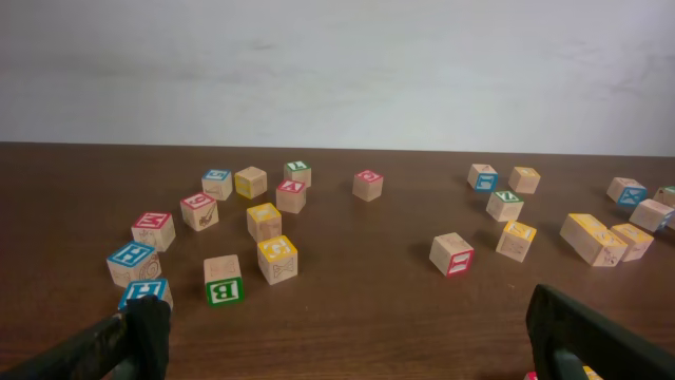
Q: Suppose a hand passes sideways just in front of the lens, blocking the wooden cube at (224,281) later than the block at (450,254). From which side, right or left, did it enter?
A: Right
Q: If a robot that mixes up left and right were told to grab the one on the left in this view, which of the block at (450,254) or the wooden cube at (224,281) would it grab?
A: The block
